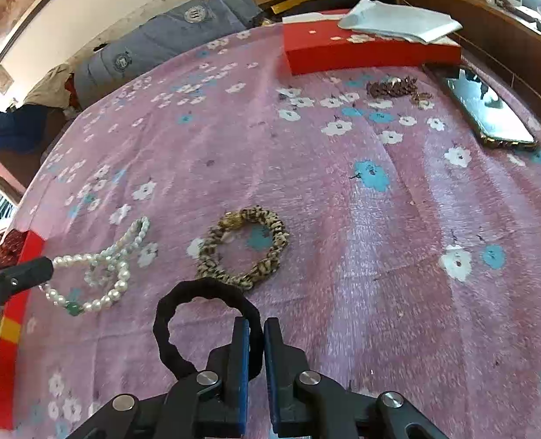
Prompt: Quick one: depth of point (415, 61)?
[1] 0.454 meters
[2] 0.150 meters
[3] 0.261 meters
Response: 3

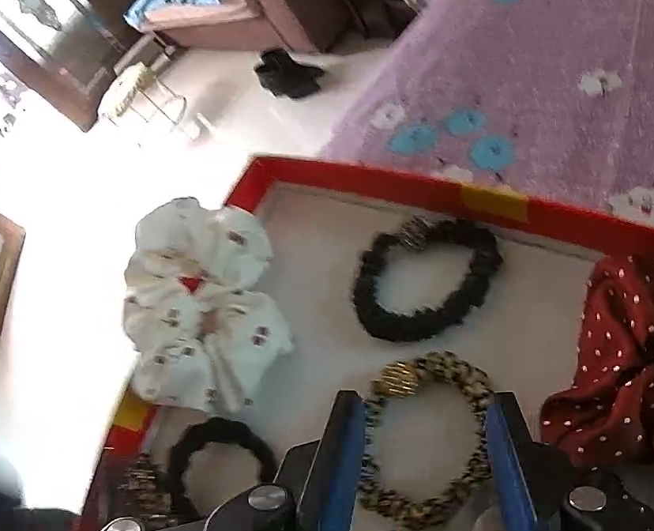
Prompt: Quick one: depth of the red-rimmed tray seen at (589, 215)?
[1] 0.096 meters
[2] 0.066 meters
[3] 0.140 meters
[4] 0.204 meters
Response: 3

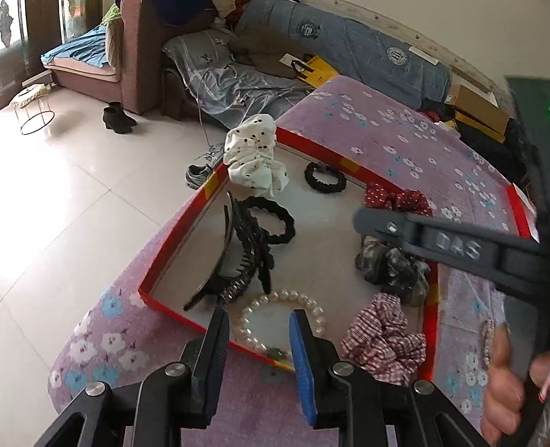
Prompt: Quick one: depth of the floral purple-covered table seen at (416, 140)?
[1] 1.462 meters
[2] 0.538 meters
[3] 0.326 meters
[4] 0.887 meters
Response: 2

